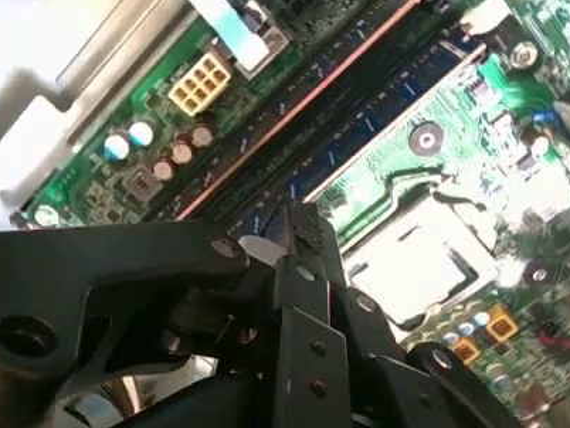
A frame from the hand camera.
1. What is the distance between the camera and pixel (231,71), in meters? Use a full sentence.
Pixel (231,71) lies at roughly 0.175 m from the camera.
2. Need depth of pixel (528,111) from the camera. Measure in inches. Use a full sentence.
From the lens, pixel (528,111) is about 7.5 in away.
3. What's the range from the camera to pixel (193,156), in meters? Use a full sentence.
From the lens, pixel (193,156) is about 0.187 m away.
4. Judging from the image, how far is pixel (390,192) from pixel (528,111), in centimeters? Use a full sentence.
The estimated distance from pixel (528,111) to pixel (390,192) is 5.3 cm.
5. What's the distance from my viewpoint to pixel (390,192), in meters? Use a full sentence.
From the viewpoint of this photo, pixel (390,192) is 0.203 m away.
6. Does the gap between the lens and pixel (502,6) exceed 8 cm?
Yes.
